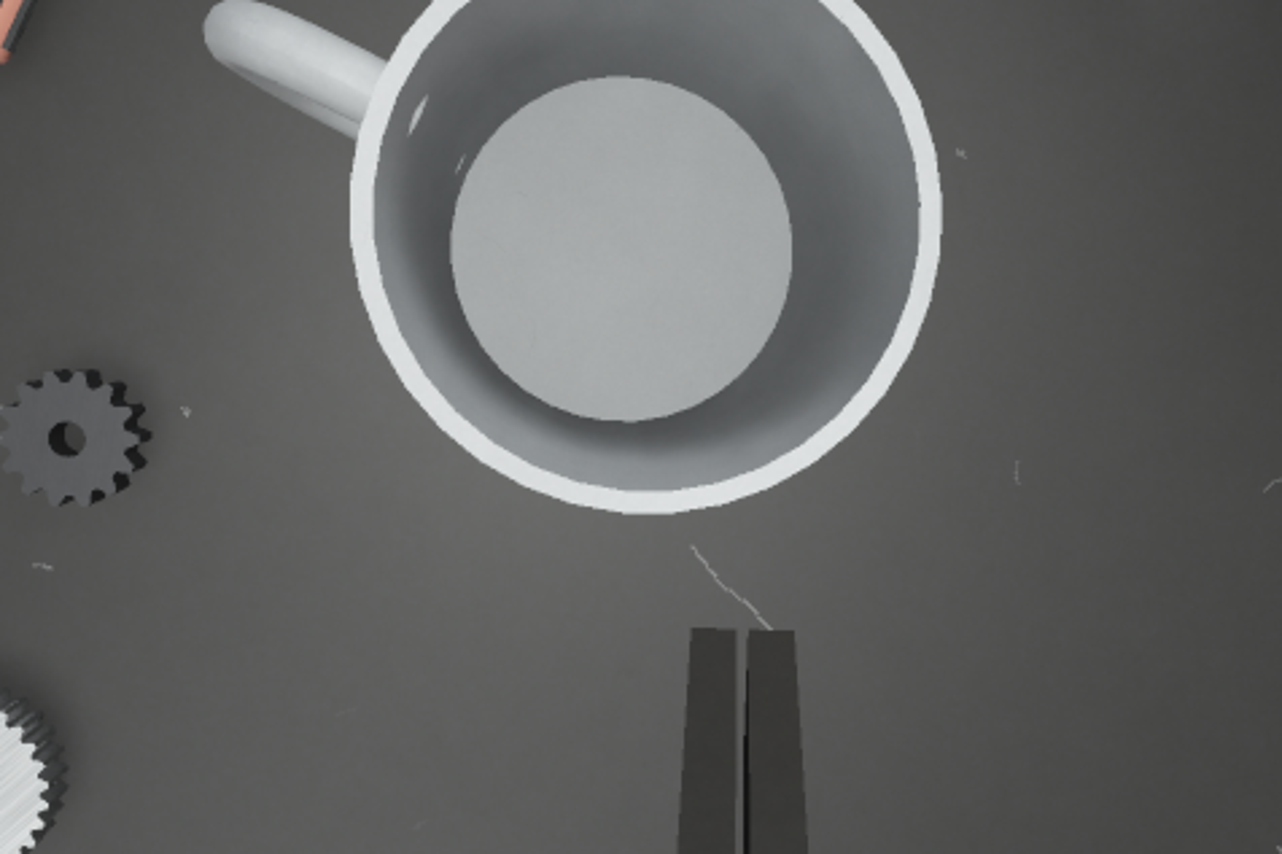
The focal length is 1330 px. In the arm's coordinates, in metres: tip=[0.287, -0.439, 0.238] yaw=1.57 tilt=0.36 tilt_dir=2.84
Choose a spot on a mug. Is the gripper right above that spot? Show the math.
Mug: at (628, 206)
Where the gripper would land: (643, 461)
Error right in the picture: about -0.004 m
Error up in the picture: about 0.057 m
Picture right, in the arm's axes = (cos(yaw), sin(yaw)) = (cos(1.57), sin(1.57)) = (0.001, 1.000)
Picture up, in the arm's axes = (-sin(yaw), cos(yaw)) = (-1.000, 0.001)
Move = error right * picture right + error up * picture up = -0.004 * (0.001, 1.000) + 0.057 * (-1.000, 0.001) = (-0.057, -0.004) m
Goal = tip + move = (0.287, -0.439) + (-0.057, -0.004) = (0.230, -0.443) m
Distance to move = sqrt((-0.057)^2 + (-0.004)^2) = 0.057 m
Lined up (within 0.02 m)? 0.057 >= 0.02, so no
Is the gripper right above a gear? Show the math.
Gear: at (49, 445)
Where the gripper would land: (643, 461)
Error right in the picture: about -0.124 m
Error up in the picture: about 0.003 m
Picture right, in the arm's axes = (cos(yaw), sin(yaw)) = (cos(1.57), sin(1.57)) = (0.001, 1.000)
Picture up, in the arm's axes = (-sin(yaw), cos(yaw)) = (-1.000, 0.001)
Move = error right * picture right + error up * picture up = -0.124 * (0.001, 1.000) + 0.003 * (-1.000, 0.001) = (-0.003, -0.124) m
Goal = tip + move = (0.287, -0.439) + (-0.003, -0.124) = (0.284, -0.563) m
Distance to move = sqrt((-0.003)^2 + (-0.124)^2) = 0.124 m
Lined up (within 0.02 m)? 0.124 >= 0.02, so no
